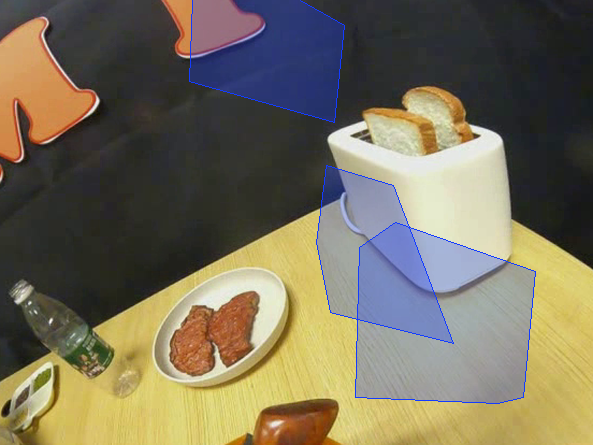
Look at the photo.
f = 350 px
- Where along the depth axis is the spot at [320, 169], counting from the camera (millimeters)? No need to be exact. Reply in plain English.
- The spot at [320, 169] sits about 651 millimetres away.
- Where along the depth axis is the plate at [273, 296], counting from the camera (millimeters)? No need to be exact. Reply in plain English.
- It's 439 millimetres away.
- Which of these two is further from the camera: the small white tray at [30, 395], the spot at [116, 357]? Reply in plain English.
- The small white tray at [30, 395].
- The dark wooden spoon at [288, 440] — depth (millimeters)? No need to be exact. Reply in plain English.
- Its depth is about 97 millimetres.
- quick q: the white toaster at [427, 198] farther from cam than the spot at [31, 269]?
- no
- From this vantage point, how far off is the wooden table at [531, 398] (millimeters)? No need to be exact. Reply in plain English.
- The depth is 189 millimetres.
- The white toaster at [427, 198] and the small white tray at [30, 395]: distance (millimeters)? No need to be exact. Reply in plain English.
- The distance is about 751 millimetres.
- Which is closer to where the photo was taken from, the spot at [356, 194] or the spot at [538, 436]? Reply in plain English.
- The spot at [538, 436] is nearer.
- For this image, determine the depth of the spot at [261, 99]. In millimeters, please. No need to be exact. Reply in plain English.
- It's roughly 572 millimetres from the lens.
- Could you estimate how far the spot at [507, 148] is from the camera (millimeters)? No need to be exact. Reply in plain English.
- Somewhere near 658 millimetres.
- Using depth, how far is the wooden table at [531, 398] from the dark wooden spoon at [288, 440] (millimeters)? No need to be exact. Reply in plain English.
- Approximately 221 millimetres.
